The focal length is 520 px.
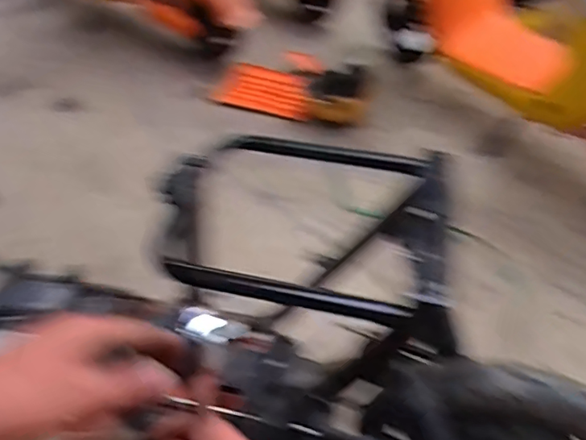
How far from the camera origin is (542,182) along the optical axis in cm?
164.9

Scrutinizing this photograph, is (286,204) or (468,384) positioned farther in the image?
(286,204)

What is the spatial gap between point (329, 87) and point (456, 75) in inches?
21.11

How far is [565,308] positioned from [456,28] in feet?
3.627

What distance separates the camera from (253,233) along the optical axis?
1.566 meters

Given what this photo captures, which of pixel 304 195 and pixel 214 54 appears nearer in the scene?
pixel 304 195

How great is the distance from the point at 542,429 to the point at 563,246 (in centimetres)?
90.5

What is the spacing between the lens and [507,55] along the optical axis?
1.729 m

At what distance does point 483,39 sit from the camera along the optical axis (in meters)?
1.810

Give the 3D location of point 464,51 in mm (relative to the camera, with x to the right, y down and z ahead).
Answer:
(621, -609, 1871)

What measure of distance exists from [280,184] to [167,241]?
3.348ft

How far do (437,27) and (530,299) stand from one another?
1.105 m

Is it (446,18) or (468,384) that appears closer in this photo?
(468,384)

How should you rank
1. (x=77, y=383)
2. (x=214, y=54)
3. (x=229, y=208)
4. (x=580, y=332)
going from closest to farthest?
(x=77, y=383) < (x=580, y=332) < (x=229, y=208) < (x=214, y=54)

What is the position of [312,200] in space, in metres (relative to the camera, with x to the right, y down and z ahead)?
(0.059, -0.059, 1.536)

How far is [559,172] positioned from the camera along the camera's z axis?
1.661 m

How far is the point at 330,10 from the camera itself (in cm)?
234.1

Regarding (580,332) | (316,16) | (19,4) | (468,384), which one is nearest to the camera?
(468,384)

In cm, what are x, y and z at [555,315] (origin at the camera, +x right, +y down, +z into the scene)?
(60.6, 22.0, 119.0)

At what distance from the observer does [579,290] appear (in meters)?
1.253

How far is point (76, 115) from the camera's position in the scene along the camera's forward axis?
67.45 inches

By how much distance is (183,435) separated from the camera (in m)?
0.399

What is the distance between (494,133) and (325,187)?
25.88 inches
